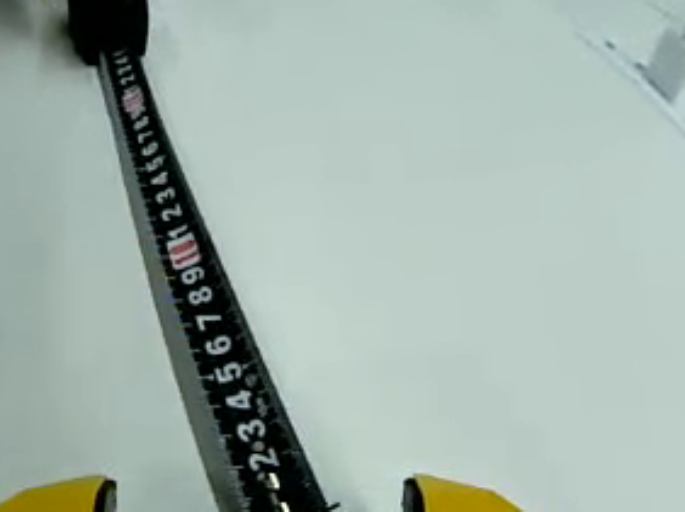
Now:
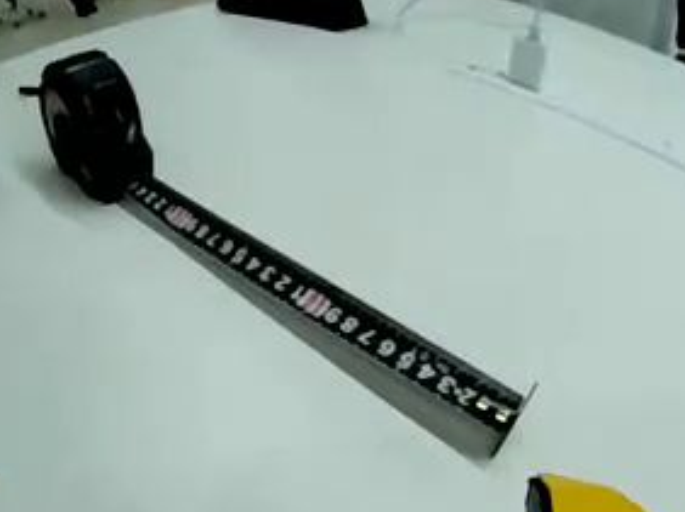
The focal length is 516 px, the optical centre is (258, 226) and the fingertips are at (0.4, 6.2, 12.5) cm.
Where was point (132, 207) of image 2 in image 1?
[102, 75]
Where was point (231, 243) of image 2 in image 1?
[156, 147]
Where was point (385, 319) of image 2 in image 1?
[236, 308]
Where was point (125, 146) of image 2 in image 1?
[121, 6]
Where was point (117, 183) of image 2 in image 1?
[102, 46]
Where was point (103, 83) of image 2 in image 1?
out of view
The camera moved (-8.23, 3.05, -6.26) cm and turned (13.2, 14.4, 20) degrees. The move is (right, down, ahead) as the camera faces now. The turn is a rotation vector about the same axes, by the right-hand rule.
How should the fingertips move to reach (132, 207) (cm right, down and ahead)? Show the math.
Match in image 1: (102, 75)
Lens distortion: significant, but it mostly cancels in the depth
Without the rotation = (102, 75) rotated by (-13.2, -14.4, -20) degrees = (-73, 277)
Shift in x = -73 - 132 = -205 px
Pixels from centre = -73 - 258 = -331 px
Depth = (focal length * move right - pixels from centre * move ahead) / shift = (516 * (-8.23) - (-331) * (-6.26)) / (-205) = (-4246.68 - 2072.06) / (-205) = -6318.74 / (-205) = 30.8 cm
Right of the camera: about -7.7 cm
Down from the camera: about -1.2 cm
From the fingertips = (right, down, depth) - fingertips = (-7.7, -1.2, 30.8) - (0.4, 6.2, 12.5) = (-8.1, -7.4, 18.3) cm
Between the fingers? no
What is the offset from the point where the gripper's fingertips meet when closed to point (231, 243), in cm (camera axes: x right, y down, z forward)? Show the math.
Match in image 1: (156, 147)
Lens distortion: small
Without the rotation = (156, 147) rotated by (-13.2, -14.4, -20) degrees = (11, 330)
Shift in x = 11 - 231 = -220 px
Pixels from centre = 11 - 258 = -247 px
Depth = (focal length * move right - pixels from centre * move ahead) / shift = (516 * (-8.23) - (-247) * (-6.26)) / (-220) = (-4246.68 - 1546.22) / (-220) = -5792.9 / (-220) = 26.3 cm
Right of the camera = (x - centre x) * depth / focal length = (231 - 258) * 26.3 / 516 = -1.4 cm
Down from the camera = (y - centre y) * depth / focal length = (243 - 226) * 26.3 / 516 = 0.9 cm
From the fingertips = (right, down, depth) - fingertips = (-1.4, 0.9, 26.3) - (0.4, 6.2, 12.5) = (-1.8, -5.3, 13.8) cm
Between the fingers? no
